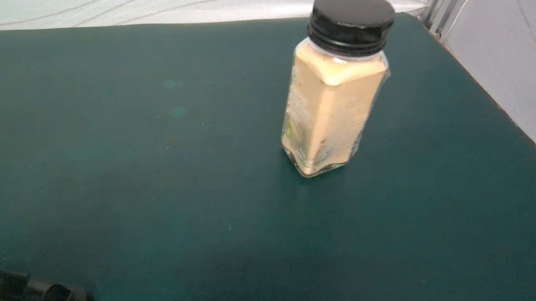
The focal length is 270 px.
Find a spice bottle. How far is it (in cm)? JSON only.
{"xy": [341, 64], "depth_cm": 14.3}
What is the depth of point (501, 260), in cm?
16.8
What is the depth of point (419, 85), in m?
0.273
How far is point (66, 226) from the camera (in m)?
0.192
